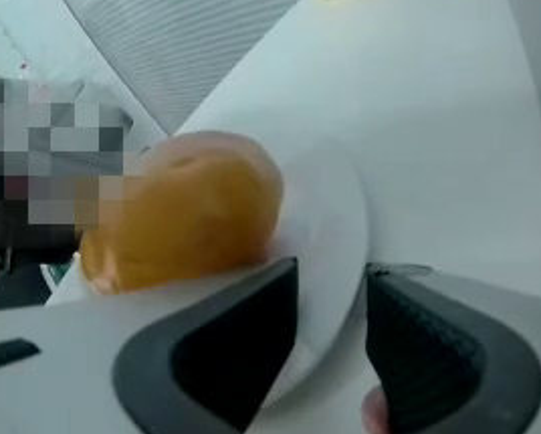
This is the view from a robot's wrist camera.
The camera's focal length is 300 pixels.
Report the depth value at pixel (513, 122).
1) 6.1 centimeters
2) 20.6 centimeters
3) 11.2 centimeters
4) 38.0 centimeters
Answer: 3) 11.2 centimeters
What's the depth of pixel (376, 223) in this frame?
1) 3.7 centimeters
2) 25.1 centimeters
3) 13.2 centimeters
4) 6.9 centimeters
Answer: 3) 13.2 centimeters
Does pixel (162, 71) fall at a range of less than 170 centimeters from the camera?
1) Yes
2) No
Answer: 1) Yes
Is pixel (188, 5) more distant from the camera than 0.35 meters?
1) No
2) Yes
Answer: 2) Yes
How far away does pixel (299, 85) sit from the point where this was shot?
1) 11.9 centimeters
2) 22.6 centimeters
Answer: 2) 22.6 centimeters
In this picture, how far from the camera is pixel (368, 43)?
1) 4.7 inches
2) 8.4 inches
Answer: 2) 8.4 inches
